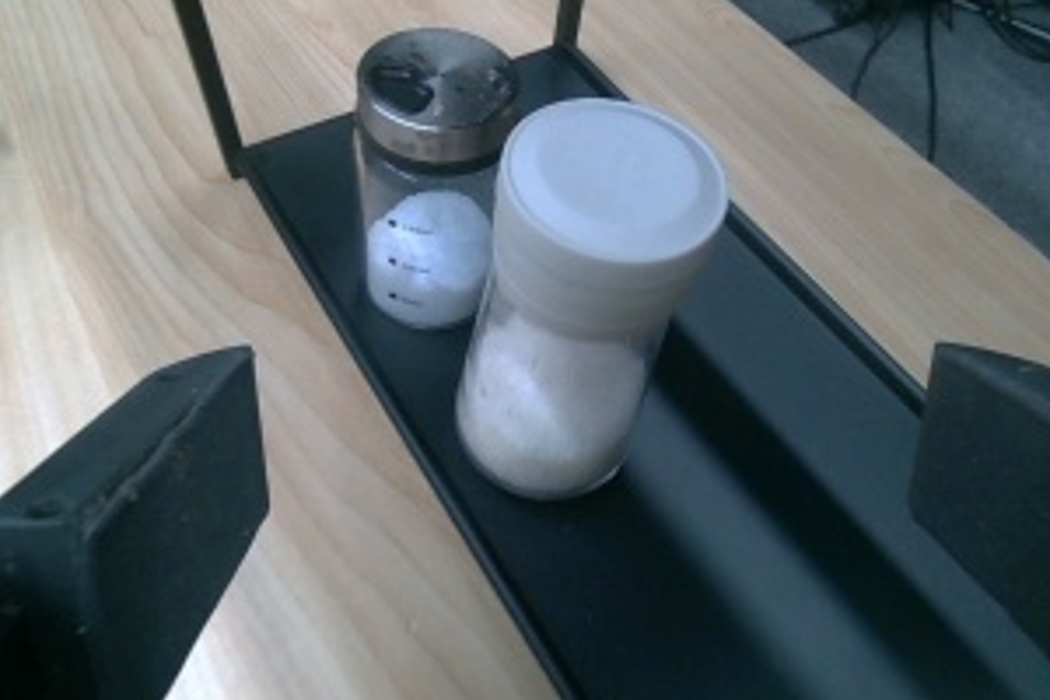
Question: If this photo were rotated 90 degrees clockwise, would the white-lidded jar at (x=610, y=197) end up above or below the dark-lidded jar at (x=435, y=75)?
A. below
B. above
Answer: A

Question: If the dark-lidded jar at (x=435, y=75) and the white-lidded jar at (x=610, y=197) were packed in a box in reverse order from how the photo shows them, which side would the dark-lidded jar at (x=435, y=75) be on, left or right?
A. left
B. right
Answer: B

